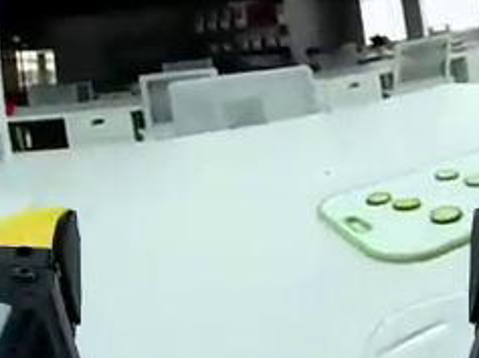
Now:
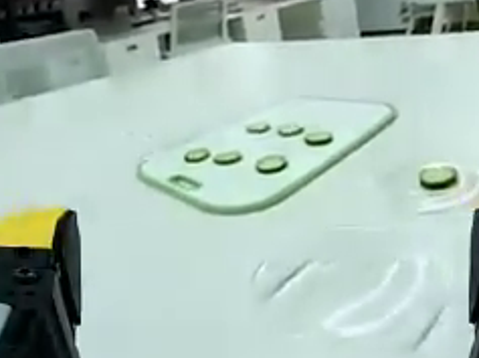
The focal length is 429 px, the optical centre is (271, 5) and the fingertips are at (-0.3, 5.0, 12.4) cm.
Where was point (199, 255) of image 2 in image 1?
[340, 298]
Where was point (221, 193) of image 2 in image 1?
[388, 239]
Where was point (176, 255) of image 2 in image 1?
[320, 294]
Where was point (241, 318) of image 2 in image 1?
out of view
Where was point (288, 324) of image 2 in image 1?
out of view
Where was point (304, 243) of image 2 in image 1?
[444, 302]
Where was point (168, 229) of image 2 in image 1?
[323, 270]
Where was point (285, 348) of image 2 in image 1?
out of view
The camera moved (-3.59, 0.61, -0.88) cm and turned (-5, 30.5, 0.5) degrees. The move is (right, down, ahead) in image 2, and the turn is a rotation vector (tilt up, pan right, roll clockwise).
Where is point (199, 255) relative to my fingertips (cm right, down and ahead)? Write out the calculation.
Match in image 1: (340, 298)
Lens distortion: too large to triangulate
Depth by eye: about 26.8 cm
Right of the camera: about -5.2 cm
Down from the camera: about 18.1 cm
From the fingertips = (right, down, depth) - fingertips = (-5.2, 18.1, 26.8) - (-0.3, 5.0, 12.4) = (-4.9, 13.1, 14.4) cm
Between the fingers? no
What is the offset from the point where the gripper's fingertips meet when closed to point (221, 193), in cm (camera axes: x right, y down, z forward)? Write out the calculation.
Match in image 1: (388, 239)
Lens distortion: too large to triangulate
Depth by eye: about 35.8 cm
Right of the camera: about -4.5 cm
Down from the camera: about 16.9 cm
From the fingertips = (right, down, depth) - fingertips = (-4.5, 16.9, 35.8) - (-0.3, 5.0, 12.4) = (-4.2, 11.9, 23.4) cm
Between the fingers? no
